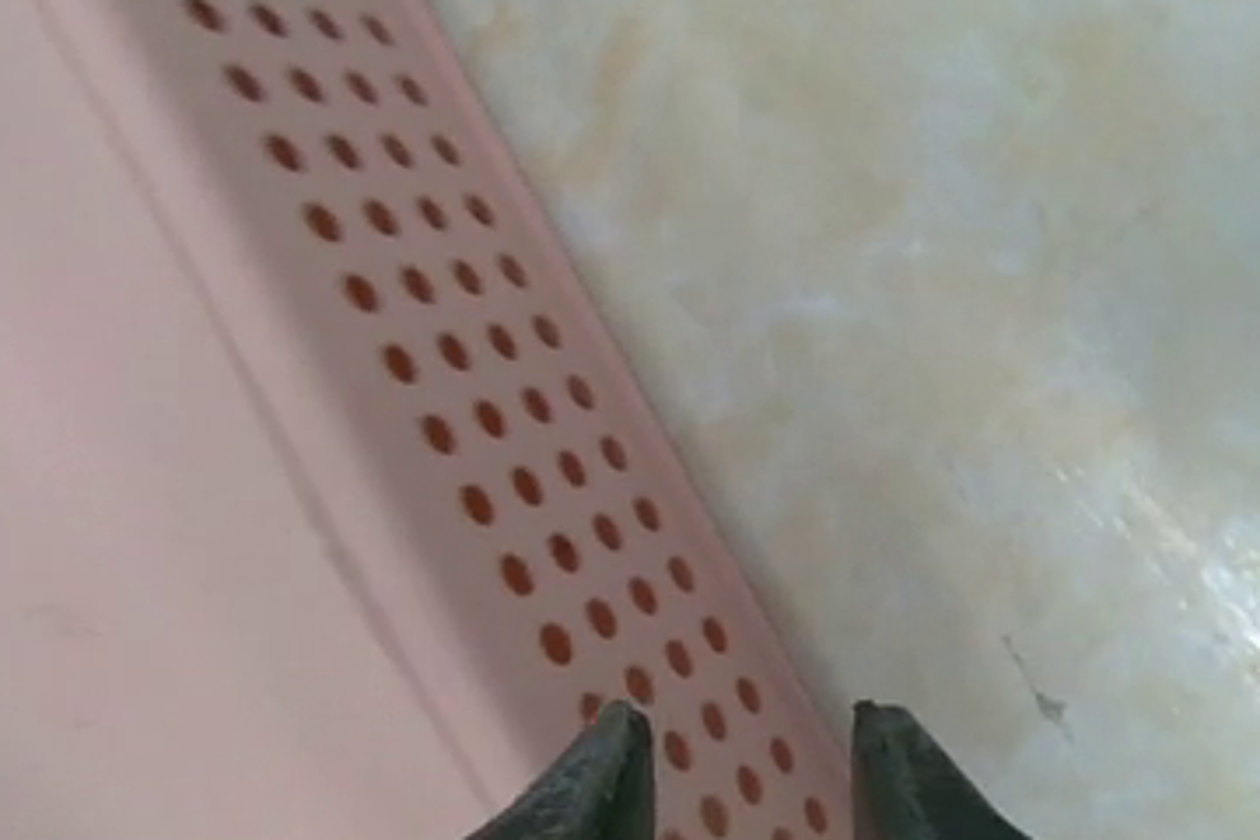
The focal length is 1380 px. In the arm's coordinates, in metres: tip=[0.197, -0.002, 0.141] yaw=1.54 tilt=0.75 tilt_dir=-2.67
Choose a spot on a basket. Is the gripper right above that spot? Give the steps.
Basket: pixel (183, 495)
Where the gripper would land: (1052, 495)
Gap right in the image ≈ -0.140 m
Gap up in the image ≈ 0.004 m
Image right, in the arm's axes = (cos(yaw), sin(yaw)) = (cos(1.54), sin(1.54)) = (0.031, 1.000)
Image up, in the arm's axes = (-sin(yaw), cos(yaw)) = (-1.000, 0.031)
Move = gap right · image right + gap up · image up = -0.140 · (0.031, 1.000) + 0.004 · (-1.000, 0.031) = (-0.008, -0.140) m
Target = tip + move = (0.197, -0.002) + (-0.008, -0.140) = (0.189, -0.142) m
Length of the move = √((-0.008)² + (-0.140)²) = 0.140 m
Lined up (within 0.02 m)? 0.140 ≥ 0.02, so no
